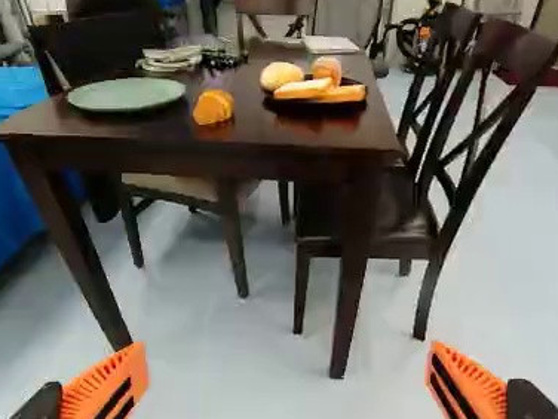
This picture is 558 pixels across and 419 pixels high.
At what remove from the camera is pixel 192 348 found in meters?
1.09

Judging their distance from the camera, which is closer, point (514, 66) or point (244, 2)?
point (514, 66)

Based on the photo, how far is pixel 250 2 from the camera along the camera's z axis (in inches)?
63.51

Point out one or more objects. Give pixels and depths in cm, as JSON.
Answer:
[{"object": "green plate", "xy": [125, 92], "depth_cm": 91.0}, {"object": "croissant", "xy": [212, 107], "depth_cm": 74.3}, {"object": "table", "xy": [137, 125], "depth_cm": 73.5}]

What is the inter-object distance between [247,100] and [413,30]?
427.5 centimetres

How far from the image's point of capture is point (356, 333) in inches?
45.46

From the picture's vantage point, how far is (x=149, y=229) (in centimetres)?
167.9

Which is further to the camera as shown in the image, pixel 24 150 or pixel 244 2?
pixel 244 2

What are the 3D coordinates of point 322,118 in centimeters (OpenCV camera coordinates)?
(9.0, -18.1, 77.6)

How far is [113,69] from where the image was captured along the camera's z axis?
116.4cm

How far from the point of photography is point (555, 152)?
256.7 cm

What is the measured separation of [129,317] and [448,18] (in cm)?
139.9

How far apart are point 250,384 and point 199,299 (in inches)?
16.06

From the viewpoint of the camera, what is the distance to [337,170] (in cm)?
68.5

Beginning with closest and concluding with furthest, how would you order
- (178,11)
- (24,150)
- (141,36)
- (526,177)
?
(24,150) < (141,36) < (526,177) < (178,11)

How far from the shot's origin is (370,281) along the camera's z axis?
1383mm

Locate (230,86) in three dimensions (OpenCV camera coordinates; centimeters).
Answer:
(-12.4, -30.7, 99.1)

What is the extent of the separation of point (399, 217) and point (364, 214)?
33.1cm
